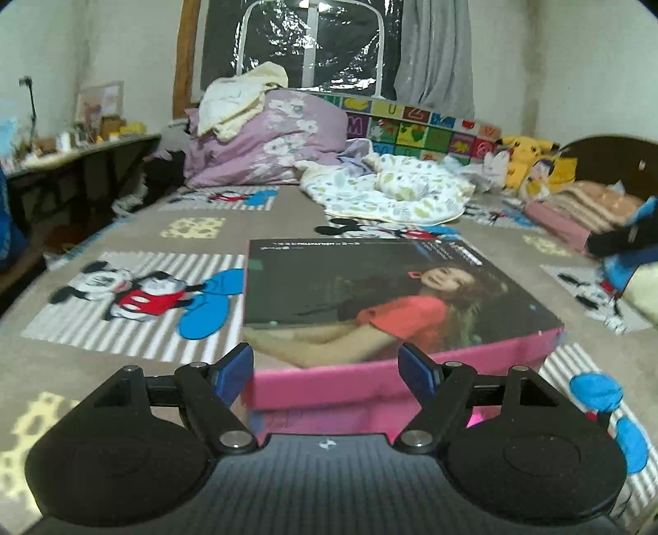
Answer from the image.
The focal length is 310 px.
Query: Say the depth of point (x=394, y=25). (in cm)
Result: 130.6 centimetres.
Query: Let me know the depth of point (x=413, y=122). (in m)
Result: 1.565 metres.
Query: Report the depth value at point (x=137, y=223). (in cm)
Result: 70.2 centimetres.
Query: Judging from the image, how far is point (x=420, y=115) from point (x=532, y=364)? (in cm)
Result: 167.1 centimetres.
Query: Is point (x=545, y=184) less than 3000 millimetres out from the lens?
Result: Yes.
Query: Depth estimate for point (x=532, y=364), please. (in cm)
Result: 23.4 centimetres.
